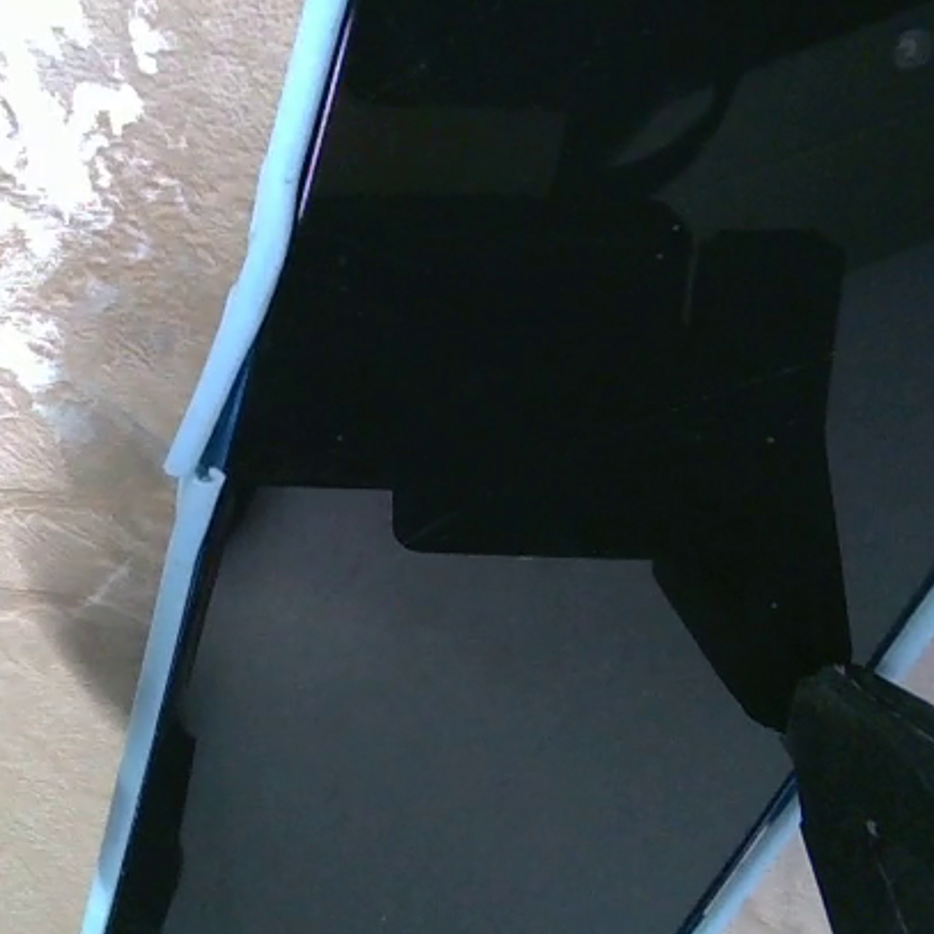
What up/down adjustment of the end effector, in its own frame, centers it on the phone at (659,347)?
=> Up 39 mm
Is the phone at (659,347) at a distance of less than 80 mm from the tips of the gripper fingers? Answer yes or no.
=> Yes
